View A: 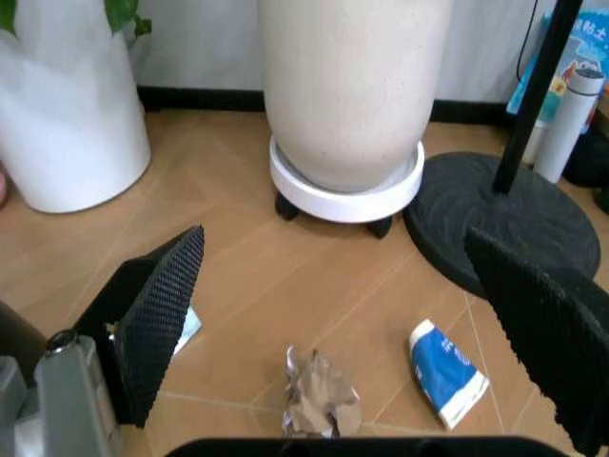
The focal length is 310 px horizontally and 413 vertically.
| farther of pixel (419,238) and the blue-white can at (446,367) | pixel (419,238) |
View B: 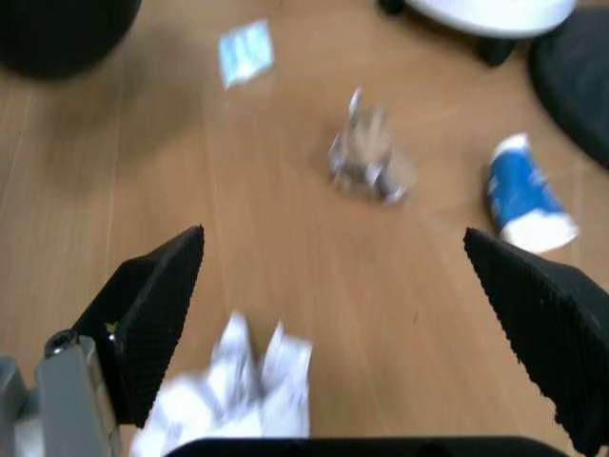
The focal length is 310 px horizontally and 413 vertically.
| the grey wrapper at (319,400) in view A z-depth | 434 millimeters |
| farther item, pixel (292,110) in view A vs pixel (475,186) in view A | pixel (475,186) in view A |
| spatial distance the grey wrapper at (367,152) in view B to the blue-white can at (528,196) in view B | 220 millimeters |
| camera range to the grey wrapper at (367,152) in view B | 406 millimeters |
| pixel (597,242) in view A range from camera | 664 millimeters |
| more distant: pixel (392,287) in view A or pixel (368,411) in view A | pixel (392,287) in view A |
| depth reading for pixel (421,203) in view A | 735 millimeters |
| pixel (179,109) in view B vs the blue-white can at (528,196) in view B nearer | the blue-white can at (528,196) in view B |
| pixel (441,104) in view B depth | 570 millimeters |
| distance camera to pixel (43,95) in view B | 553 millimeters |
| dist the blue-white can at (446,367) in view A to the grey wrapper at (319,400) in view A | 212 millimeters |
